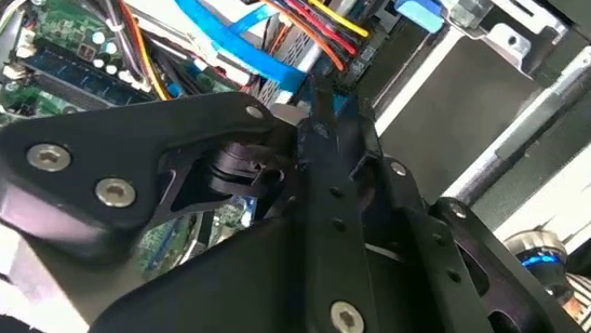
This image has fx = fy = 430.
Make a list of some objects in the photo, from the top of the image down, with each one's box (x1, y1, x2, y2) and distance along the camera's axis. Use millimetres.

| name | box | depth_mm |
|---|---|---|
| blue flat cable | [228, 4, 273, 34] | 234 |
| green circuit board | [136, 215, 194, 280] | 373 |

